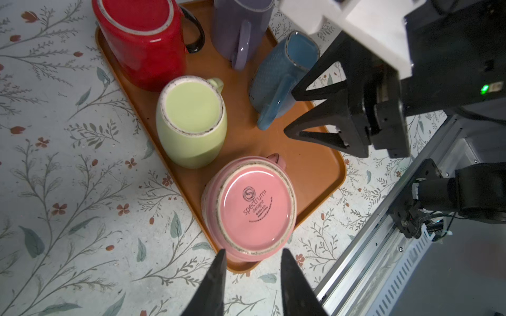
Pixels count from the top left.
From the camera's view, which of right or left makes the statement 'the red mug seen at (x=141, y=29) lies to the ___ of the pink mug seen at (x=248, y=203)' true?
[A] right [B] left
B
After turning the picture upside down, would the pink mug seen at (x=248, y=203) end up nearer the bottom edge than the red mug seen at (x=141, y=29)?
[A] yes [B] no
B
Which direction, right or left in the image, do you nudge the pink mug seen at (x=248, y=203) to move it nearer the red mug seen at (x=141, y=29)?
[A] right [B] left
B
